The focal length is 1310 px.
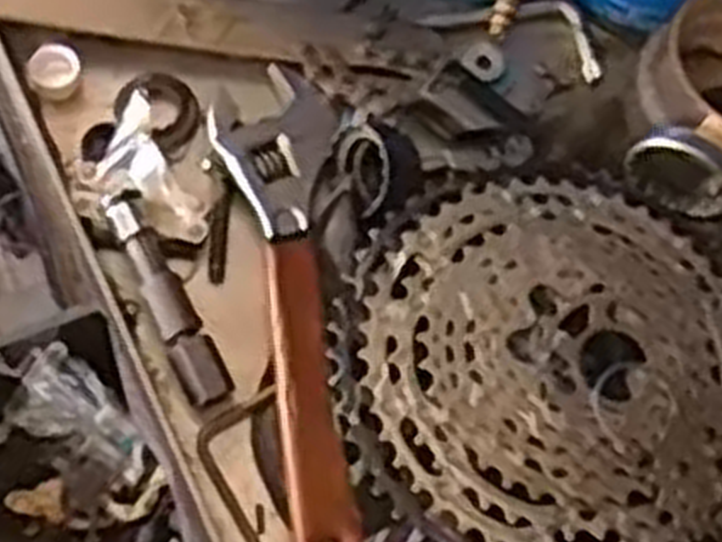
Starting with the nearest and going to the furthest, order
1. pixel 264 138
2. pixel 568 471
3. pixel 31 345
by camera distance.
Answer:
pixel 568 471 < pixel 264 138 < pixel 31 345

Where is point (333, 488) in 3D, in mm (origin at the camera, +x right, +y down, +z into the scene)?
(-11, 90, 544)

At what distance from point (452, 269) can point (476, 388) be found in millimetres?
58

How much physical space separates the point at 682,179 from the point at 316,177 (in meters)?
0.172

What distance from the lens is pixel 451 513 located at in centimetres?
54.1

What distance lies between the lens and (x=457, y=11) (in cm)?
66.7

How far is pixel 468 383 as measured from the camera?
21.70 inches

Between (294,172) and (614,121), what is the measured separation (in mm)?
158

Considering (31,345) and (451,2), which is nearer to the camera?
(451,2)

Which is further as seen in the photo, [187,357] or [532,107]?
[532,107]

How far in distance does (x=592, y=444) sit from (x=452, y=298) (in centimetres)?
8.5

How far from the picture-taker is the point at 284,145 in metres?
0.612

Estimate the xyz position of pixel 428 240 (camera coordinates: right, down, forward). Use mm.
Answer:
(30, -14, 588)

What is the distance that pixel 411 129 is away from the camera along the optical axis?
0.625 m

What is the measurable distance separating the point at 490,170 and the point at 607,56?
0.097 meters

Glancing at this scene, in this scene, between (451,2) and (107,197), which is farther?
(451,2)

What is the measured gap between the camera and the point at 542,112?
0.649m

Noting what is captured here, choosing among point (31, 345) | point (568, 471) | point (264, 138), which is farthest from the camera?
point (31, 345)

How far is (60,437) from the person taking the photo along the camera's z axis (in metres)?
0.899

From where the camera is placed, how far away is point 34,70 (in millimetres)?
622

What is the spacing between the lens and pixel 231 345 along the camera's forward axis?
592 mm

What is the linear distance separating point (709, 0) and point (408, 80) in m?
0.150

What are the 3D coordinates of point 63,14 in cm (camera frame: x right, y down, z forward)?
(-14.4, -12.4, 63.1)
